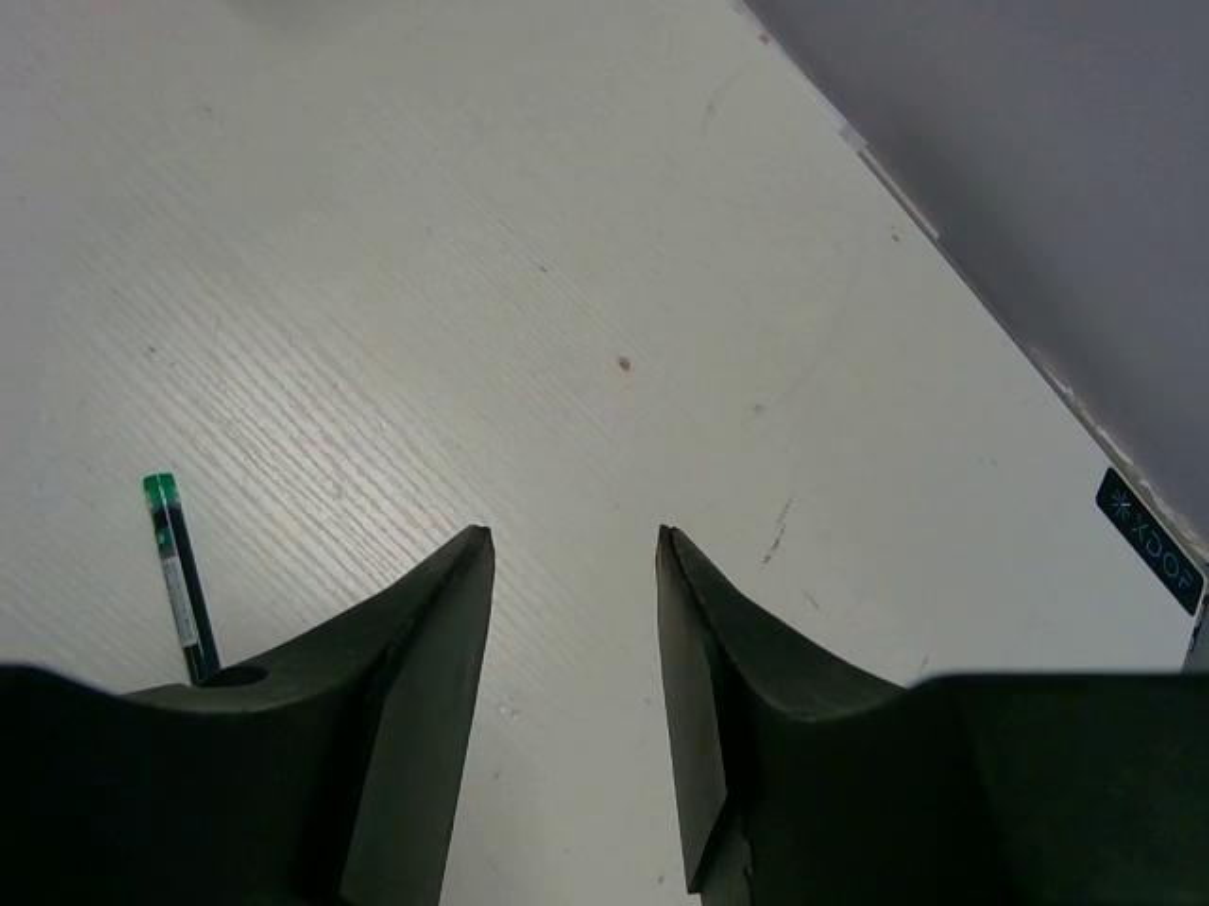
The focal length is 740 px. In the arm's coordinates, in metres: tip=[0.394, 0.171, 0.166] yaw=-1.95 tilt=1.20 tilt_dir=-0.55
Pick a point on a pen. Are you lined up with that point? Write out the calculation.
Pen: at (195, 633)
Where the gripper would land, going straight down: (429, 606)
Gap right in the picture ≈ -0.079 m
Gap up in the picture ≈ -0.013 m
Picture right, in the arm's axes = (cos(yaw), sin(yaw)) = (cos(-1.95), sin(-1.95)) = (-0.370, -0.929)
Picture up, in the arm's axes = (-sin(yaw), cos(yaw)) = (0.929, -0.370)
Move = gap right * picture right + gap up * picture up = -0.079 * (-0.370, -0.929) + (-0.013) * (0.929, -0.370) = (0.017, 0.078) m
New position = tip + move = (0.394, 0.171) + (0.017, 0.078) = (0.411, 0.249) m
Distance to move = sqrt(0.017^2 + 0.078^2) = 0.080 m
Lined up (within 0.02 m)? 0.080 >= 0.02, so no
